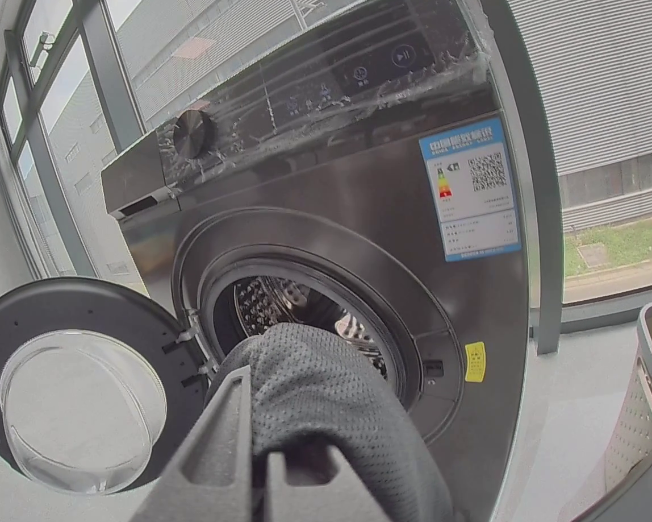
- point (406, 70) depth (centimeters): 20
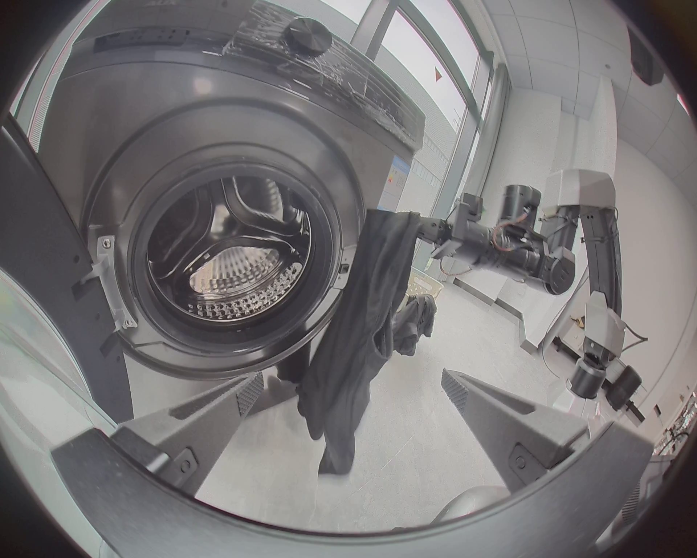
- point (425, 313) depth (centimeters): 72
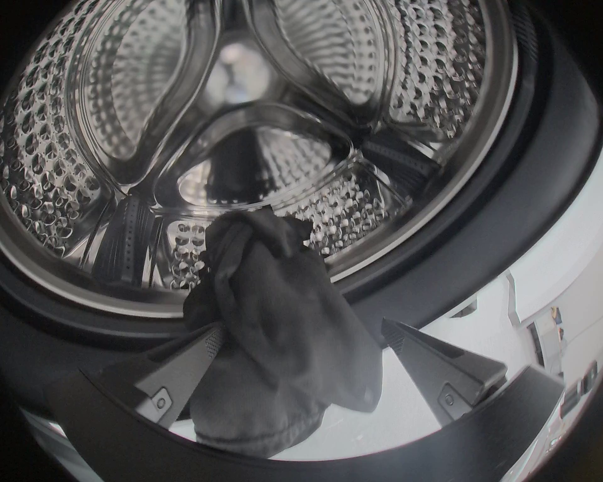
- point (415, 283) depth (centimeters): 12
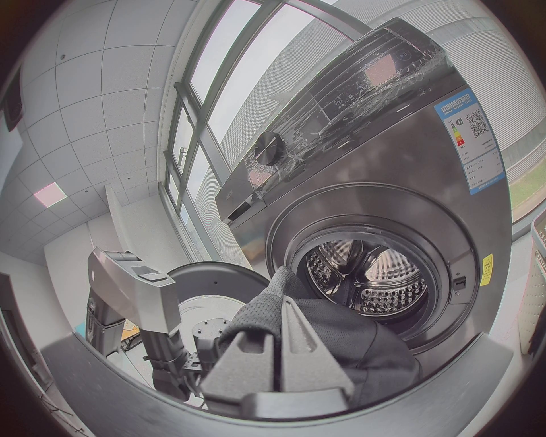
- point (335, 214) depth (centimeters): 23
